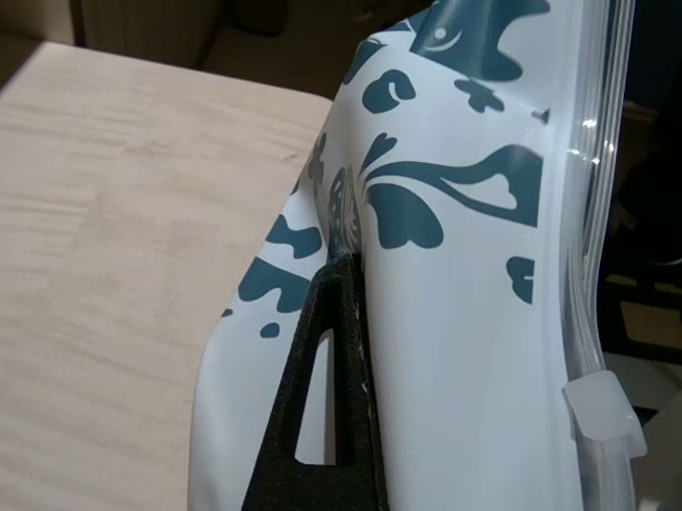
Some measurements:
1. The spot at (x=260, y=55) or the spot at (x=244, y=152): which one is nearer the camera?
spot at (x=244, y=152)
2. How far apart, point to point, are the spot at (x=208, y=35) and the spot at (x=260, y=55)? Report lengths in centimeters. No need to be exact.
16
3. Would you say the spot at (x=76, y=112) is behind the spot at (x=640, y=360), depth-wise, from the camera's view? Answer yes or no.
no
